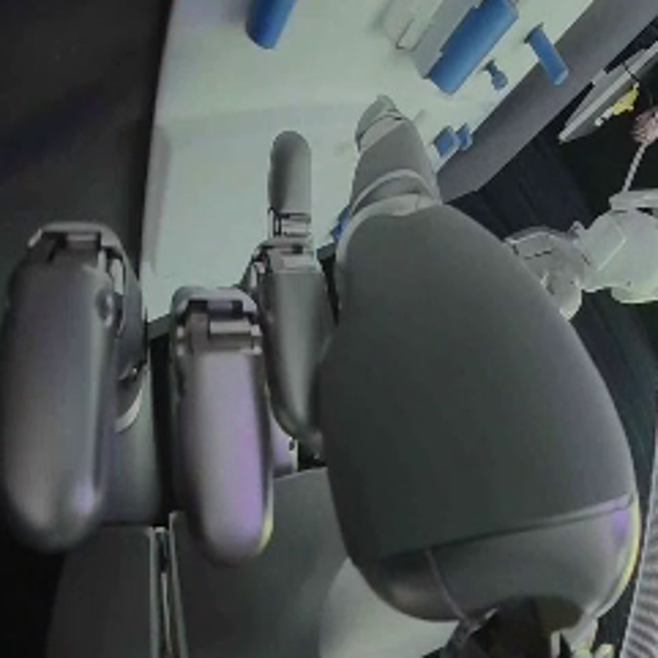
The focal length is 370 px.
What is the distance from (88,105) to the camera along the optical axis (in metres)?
0.115

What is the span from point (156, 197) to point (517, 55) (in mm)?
308

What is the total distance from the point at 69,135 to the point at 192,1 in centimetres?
6.8

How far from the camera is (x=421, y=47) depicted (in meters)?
0.171

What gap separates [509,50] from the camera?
0.799 feet

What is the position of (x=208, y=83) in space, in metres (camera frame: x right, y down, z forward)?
(-0.053, -0.082, 0.137)

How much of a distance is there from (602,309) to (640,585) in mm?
1395

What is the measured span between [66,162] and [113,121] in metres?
0.027

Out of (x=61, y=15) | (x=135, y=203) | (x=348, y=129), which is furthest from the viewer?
(x=348, y=129)

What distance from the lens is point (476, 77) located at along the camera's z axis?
25.8cm

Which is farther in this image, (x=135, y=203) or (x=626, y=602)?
(x=626, y=602)

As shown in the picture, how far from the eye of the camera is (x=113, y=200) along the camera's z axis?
168mm

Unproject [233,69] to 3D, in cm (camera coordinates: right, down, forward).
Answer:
(-4.3, -8.8, 13.8)

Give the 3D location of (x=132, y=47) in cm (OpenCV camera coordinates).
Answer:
(-7.4, -7.8, 10.6)

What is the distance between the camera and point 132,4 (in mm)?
92

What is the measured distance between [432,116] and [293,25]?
0.192 metres

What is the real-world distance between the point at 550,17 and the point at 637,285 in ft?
0.846

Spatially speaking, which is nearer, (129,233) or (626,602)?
(129,233)

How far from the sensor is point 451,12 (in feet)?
0.502

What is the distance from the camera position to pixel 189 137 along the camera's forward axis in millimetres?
160

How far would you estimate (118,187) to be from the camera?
163 millimetres

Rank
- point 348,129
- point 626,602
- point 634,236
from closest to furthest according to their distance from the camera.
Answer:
point 348,129 → point 634,236 → point 626,602

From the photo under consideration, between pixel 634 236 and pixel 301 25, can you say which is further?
pixel 634 236
